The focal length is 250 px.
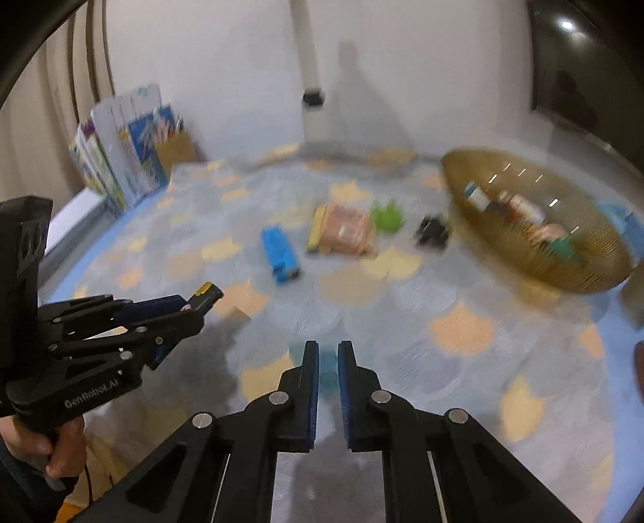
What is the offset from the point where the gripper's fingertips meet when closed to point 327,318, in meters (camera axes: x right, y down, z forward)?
(0.000, -0.011, 0.061)

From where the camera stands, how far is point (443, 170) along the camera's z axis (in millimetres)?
212

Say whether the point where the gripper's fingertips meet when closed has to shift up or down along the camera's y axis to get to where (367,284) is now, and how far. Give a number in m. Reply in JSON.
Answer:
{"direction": "up", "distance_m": 0.037}

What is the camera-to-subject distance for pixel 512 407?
0.117 metres

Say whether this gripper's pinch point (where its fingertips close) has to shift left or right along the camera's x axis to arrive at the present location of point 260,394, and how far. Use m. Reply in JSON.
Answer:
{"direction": "left", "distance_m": 0.044}

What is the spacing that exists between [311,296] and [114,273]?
1.024 feet

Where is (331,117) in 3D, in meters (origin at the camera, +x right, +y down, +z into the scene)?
(0.012, -0.314, 0.391)

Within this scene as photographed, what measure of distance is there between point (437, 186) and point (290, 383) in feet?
1.146

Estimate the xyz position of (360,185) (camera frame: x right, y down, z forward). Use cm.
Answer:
(5.0, -14.0, 33.0)

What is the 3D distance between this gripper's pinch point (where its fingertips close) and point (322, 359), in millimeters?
41

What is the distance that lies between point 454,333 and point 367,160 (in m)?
0.306

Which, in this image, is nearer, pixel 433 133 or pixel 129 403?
pixel 129 403

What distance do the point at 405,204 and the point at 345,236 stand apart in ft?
0.403

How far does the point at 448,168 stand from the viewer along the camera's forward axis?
238mm

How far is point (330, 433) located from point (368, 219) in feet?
0.662

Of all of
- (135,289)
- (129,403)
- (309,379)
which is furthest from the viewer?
(135,289)

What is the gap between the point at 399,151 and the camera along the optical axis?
13.91 inches

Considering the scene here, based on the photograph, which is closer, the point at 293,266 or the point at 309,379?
the point at 309,379

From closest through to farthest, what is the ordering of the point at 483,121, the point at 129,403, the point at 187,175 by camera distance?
1. the point at 129,403
2. the point at 483,121
3. the point at 187,175

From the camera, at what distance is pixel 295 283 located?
0.721 ft

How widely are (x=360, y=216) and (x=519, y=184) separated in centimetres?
25.8

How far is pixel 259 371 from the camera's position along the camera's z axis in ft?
0.539

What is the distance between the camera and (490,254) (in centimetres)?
21.6

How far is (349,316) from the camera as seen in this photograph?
7.47 inches

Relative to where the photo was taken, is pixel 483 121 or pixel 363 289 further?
pixel 483 121

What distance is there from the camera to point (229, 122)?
44.6 cm

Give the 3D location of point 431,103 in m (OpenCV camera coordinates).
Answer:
(0.182, -0.310, 0.313)
